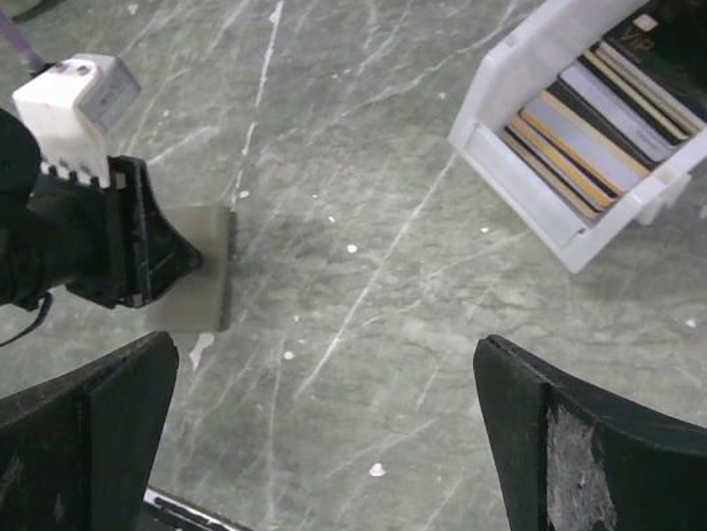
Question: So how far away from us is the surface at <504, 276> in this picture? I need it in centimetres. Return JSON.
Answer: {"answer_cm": 35.3}

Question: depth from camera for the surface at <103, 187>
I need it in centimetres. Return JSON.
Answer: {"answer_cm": 32.3}

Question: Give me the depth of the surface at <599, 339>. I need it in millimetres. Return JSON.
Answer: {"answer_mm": 325}

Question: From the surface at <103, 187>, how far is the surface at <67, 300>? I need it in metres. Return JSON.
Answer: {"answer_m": 0.229}

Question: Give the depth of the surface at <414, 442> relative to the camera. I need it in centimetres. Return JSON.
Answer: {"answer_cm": 35.5}

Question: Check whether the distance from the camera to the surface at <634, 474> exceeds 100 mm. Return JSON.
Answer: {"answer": false}

